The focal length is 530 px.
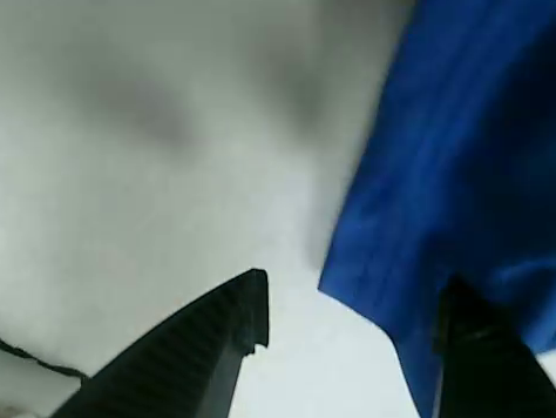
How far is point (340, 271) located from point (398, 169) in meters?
0.037

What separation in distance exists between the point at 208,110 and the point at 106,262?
5.9 cm

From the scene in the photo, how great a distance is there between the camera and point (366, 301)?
164mm

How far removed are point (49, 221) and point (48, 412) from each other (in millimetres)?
64

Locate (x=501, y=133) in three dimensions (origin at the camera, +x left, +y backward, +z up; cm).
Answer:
(-5.9, -13.9, 2.0)

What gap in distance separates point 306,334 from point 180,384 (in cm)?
8.2

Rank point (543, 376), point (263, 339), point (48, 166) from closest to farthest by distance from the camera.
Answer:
1. point (543, 376)
2. point (263, 339)
3. point (48, 166)

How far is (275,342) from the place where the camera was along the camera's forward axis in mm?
174

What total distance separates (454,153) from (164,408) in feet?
0.325

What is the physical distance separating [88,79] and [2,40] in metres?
0.023

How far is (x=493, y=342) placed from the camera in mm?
102

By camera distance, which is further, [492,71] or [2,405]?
[2,405]

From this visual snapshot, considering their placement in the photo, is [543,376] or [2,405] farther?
[2,405]

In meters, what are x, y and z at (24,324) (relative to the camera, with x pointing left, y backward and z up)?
(0.083, -0.178, -0.038)

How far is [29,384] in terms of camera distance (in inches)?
6.89

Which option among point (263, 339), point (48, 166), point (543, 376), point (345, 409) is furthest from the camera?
point (345, 409)

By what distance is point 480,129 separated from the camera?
0.459 ft

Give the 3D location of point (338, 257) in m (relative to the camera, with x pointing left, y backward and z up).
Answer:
(-0.018, -0.158, -0.015)

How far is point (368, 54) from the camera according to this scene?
0.437 ft

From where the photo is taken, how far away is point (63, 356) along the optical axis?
182 mm

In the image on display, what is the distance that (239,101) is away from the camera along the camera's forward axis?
5.54 inches

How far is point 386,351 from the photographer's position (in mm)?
173

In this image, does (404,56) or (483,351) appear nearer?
(483,351)
